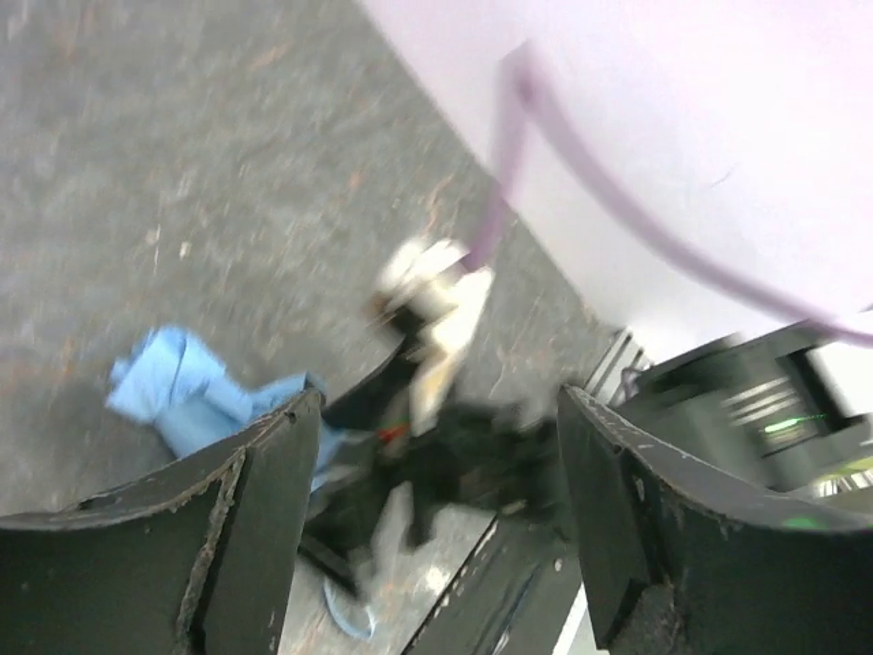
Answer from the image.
Q: Quick check: fingertips to the cloth near (173,385), along the approach axis, how far?
a: 10 centimetres
b: 18 centimetres
A: a
Q: Looking at the image, is the cloth near (173,385) situated on the gripper's left or right?
a: right
b: left
A: b
